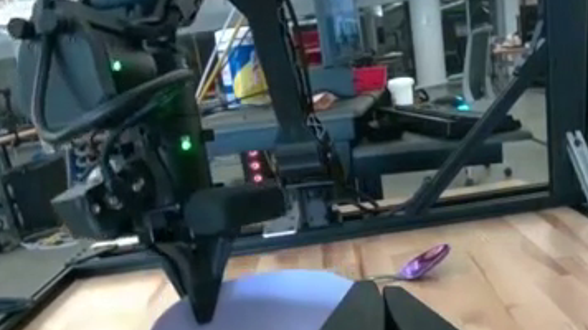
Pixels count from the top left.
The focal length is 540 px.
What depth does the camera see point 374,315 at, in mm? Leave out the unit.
86
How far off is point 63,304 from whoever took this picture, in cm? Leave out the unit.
60.0
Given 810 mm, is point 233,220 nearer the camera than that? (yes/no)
Yes.
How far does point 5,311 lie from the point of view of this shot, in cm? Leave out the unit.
58.3
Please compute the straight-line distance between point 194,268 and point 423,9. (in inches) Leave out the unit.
141.9
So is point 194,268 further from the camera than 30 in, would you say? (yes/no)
No.
